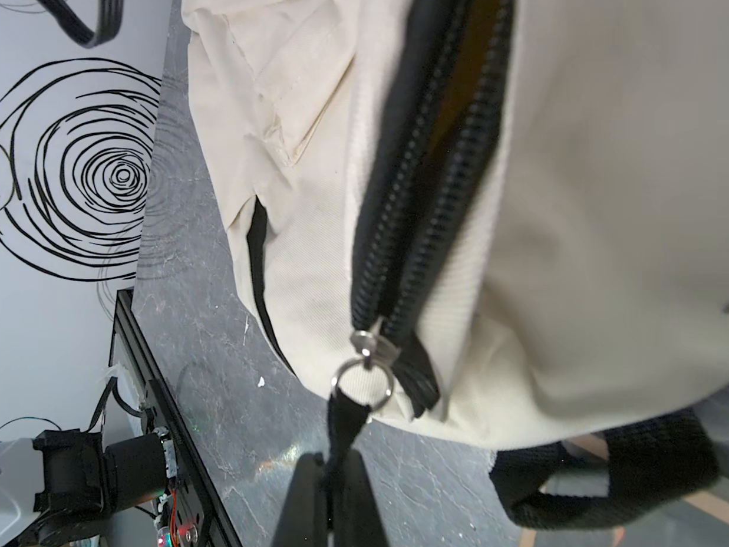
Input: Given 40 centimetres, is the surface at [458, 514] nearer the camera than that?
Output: yes
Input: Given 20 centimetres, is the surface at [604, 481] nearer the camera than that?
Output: yes
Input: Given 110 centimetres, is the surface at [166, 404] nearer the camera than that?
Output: yes
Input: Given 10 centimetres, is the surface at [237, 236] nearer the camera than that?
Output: no
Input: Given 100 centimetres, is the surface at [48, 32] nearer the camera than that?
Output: yes
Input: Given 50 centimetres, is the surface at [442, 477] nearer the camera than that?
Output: yes
